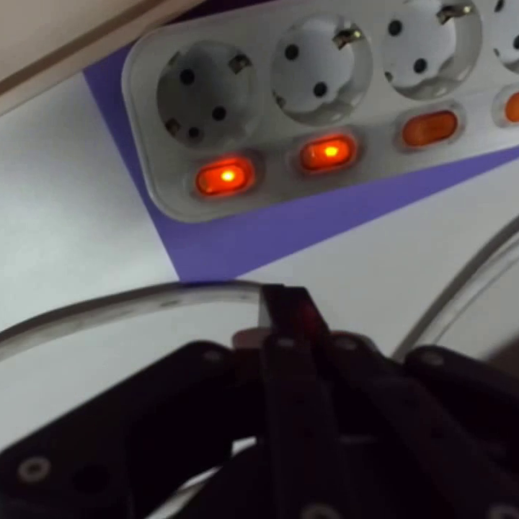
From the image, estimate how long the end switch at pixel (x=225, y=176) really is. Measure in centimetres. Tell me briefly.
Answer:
Maybe 2.4 centimetres.
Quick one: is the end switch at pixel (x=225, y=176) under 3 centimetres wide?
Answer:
Yes
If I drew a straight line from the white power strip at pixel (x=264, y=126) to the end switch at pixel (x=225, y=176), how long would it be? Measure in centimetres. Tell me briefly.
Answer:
The distance is about 2.4 centimetres.
